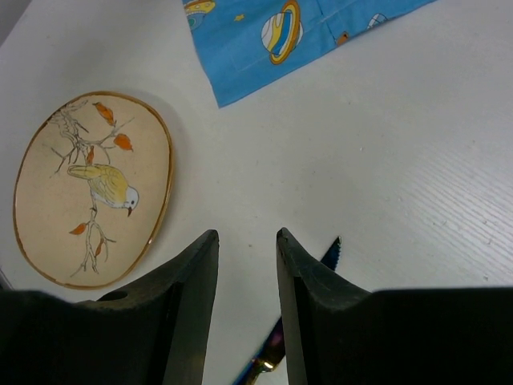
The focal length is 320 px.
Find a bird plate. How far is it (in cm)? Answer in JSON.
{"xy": [93, 188], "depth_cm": 32.6}
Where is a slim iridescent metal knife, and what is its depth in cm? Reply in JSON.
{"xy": [269, 356], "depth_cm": 25.0}
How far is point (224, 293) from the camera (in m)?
0.27
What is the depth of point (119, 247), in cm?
30.3
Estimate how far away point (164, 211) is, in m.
0.28
